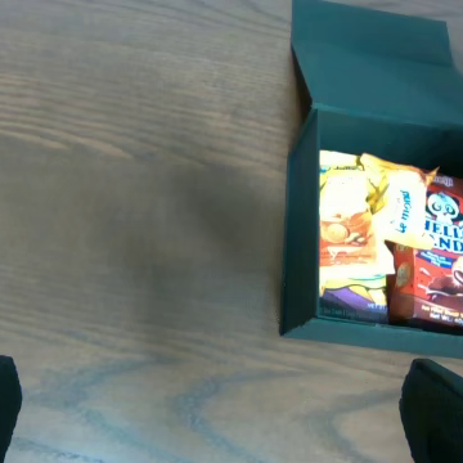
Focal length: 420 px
Give me the fingertip distance to the Hello Panda box at (434, 302). No need to be exact. About 12 inches.
